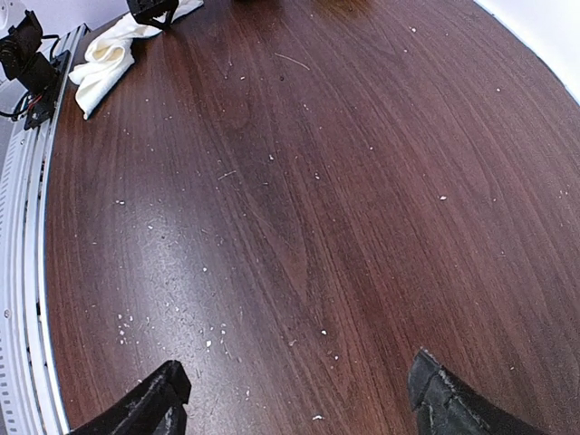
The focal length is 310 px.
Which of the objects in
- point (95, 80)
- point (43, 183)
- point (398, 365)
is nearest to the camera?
point (398, 365)

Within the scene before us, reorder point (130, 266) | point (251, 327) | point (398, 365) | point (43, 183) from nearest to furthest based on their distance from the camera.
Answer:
point (398, 365), point (251, 327), point (130, 266), point (43, 183)

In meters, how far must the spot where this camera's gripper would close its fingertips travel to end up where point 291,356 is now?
0.131

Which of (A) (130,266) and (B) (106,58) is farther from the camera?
(B) (106,58)

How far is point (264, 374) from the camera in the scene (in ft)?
0.689

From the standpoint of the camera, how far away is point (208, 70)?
1.126 feet

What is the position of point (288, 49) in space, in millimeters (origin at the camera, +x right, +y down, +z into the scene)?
(-7, -205, 341)

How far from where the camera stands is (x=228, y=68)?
0.340 m

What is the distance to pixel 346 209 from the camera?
0.830 feet

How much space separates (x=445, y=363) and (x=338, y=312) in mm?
95

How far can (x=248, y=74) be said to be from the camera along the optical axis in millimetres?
330

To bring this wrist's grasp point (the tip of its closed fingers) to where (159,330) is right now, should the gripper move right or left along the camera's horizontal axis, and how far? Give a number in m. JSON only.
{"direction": "left", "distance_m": 0.116}

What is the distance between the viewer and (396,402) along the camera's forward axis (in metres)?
0.190

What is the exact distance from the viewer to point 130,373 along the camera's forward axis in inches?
8.53

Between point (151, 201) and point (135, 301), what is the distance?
0.097 m

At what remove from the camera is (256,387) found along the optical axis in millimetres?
206

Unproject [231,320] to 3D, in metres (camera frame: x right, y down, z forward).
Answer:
(-0.049, 0.082, 0.228)

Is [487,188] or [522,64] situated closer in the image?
[487,188]

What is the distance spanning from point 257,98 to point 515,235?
29.0 centimetres

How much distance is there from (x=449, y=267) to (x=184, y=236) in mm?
226

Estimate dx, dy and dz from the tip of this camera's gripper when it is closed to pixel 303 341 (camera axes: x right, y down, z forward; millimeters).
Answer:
(5, 39, 125)

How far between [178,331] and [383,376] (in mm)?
166

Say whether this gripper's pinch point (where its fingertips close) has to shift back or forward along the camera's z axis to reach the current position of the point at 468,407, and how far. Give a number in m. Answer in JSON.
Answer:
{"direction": "back", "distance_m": 0.034}

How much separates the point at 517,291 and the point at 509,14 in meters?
0.448

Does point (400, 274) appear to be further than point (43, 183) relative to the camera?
No

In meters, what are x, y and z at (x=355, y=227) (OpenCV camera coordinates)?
(0.050, 0.010, 0.246)

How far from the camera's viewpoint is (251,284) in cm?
23.8
